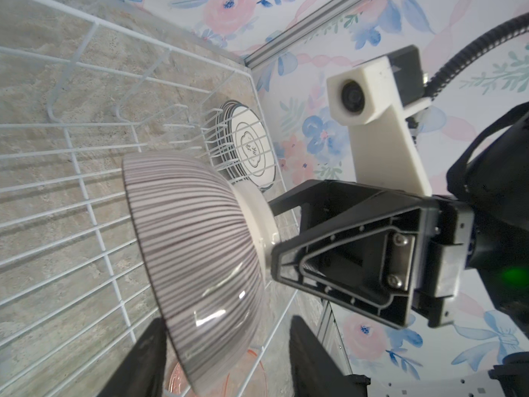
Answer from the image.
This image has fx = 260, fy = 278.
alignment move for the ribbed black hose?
Right: 166 mm, then up: 95 mm.
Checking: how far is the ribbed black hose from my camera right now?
About 151 mm.
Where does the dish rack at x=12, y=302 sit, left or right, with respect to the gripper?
Left.
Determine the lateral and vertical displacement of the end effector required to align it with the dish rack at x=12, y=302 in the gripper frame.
Left: 174 mm, then down: 86 mm.
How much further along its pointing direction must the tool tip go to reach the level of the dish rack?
About 86 mm.
